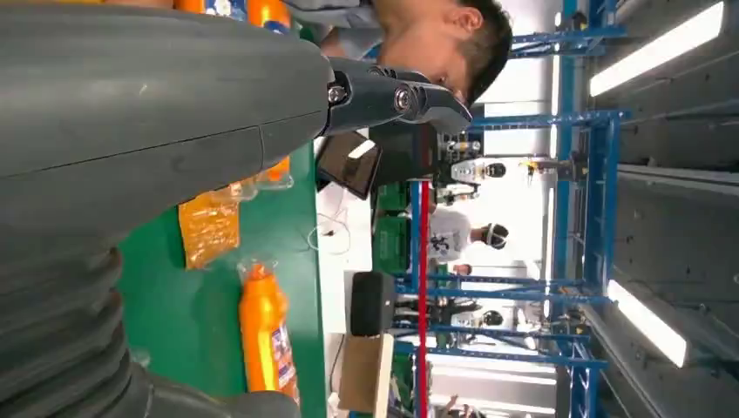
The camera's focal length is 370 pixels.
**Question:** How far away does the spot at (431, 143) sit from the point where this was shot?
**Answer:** The spot at (431, 143) sits about 165.8 centimetres away.

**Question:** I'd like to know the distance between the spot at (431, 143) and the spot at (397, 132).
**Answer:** Around 16.0 centimetres, point to point.

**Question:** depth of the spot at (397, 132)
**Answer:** The depth is 163.1 centimetres.

